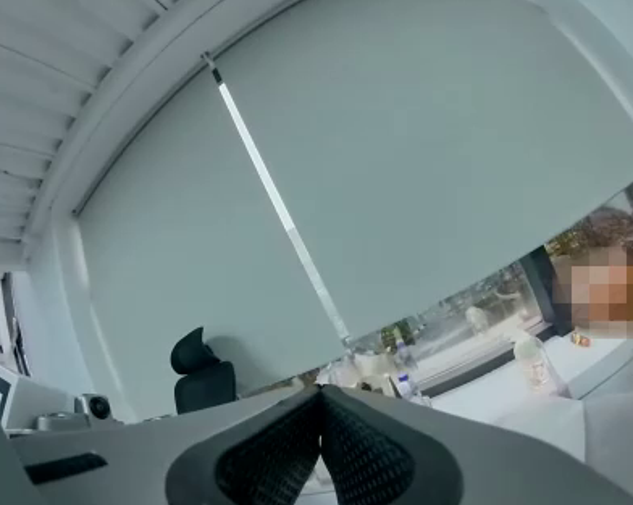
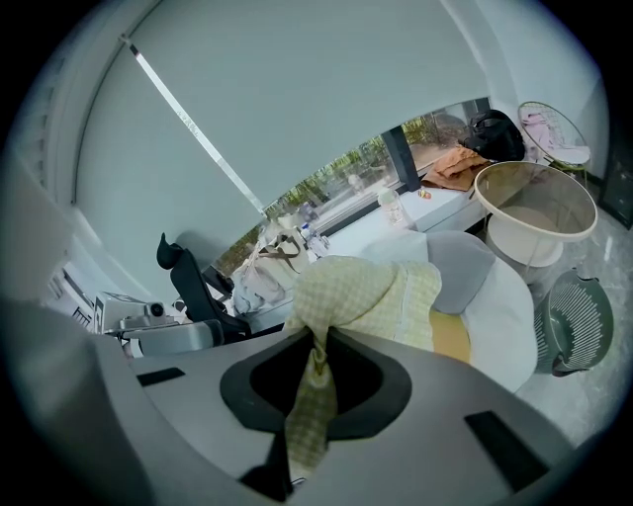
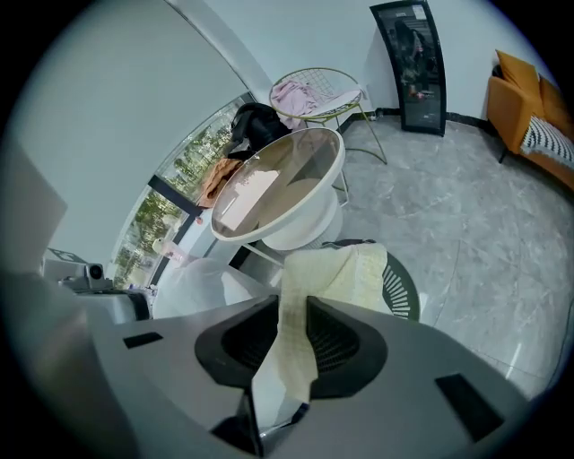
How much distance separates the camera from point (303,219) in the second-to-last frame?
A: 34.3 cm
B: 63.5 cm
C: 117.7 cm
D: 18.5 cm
C: 117.7 cm

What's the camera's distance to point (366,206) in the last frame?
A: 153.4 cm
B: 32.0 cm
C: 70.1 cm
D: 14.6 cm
C: 70.1 cm

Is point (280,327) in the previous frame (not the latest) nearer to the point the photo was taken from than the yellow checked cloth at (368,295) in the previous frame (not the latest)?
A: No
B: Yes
A: No

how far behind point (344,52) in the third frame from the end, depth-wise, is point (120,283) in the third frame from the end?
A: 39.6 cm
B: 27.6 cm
A: 39.6 cm

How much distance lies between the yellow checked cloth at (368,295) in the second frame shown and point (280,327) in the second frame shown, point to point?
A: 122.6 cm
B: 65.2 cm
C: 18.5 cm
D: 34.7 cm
A: 122.6 cm

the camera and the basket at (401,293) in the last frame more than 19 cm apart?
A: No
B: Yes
B: Yes

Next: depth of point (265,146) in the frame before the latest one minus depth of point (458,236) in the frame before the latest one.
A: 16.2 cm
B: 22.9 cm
A: 16.2 cm

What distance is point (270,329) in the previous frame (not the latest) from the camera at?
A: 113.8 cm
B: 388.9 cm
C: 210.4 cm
A: 113.8 cm

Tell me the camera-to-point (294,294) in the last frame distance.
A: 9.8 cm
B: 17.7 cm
A: 9.8 cm

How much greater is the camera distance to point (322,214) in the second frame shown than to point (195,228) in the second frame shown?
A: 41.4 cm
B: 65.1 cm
A: 41.4 cm

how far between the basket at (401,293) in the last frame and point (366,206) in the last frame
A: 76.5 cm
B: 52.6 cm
B: 52.6 cm

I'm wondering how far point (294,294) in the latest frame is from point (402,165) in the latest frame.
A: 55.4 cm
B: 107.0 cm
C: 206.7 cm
B: 107.0 cm

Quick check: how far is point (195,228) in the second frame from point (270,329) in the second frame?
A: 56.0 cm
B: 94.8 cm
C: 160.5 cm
B: 94.8 cm

